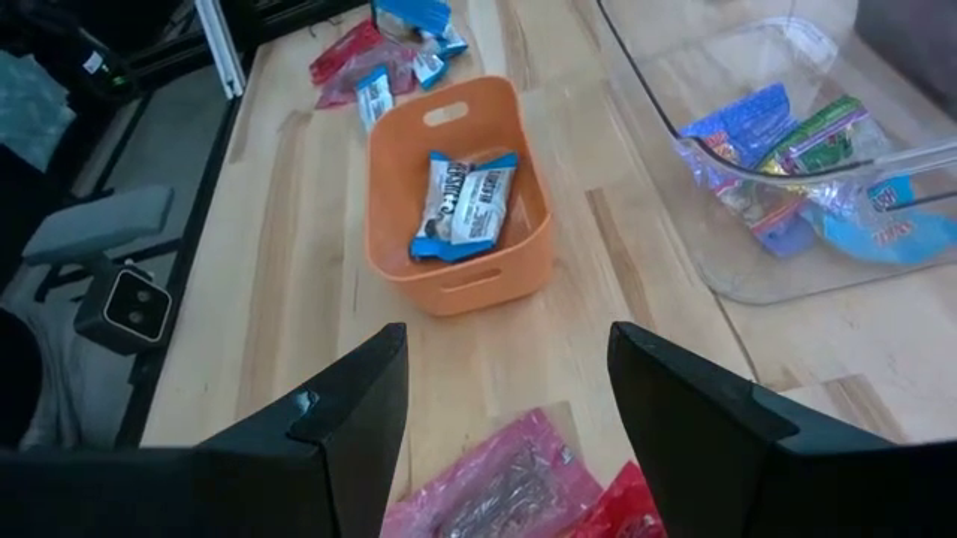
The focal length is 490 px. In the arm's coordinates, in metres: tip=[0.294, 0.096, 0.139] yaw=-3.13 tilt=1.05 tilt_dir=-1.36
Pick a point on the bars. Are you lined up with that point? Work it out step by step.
Bars: at (465, 205)
Where the gripper would land, going straight down: (604, 494)
Gap right in the image: about -0.060 m
Gap up in the image: about 0.177 m
Image right, in the arm's axes = (cos(yaw), sin(yaw)) = (cos(-3.13), sin(-3.13)) = (-1.000, -0.012)
Image up, in the arm's axes = (-sin(yaw), cos(yaw)) = (0.012, -1.000)
Move = gap right * image right + gap up * image up = -0.060 * (-1.000, -0.012) + 0.177 * (0.012, -1.000) = (0.062, -0.176) m
Goal = tip + move = (0.294, 0.096) + (0.062, -0.176) = (0.356, -0.080) m
Distance to move = sqrt(0.062^2 + (-0.176)^2) = 0.187 m
Lined up (within 0.02 m)? 0.187 >= 0.02, so no
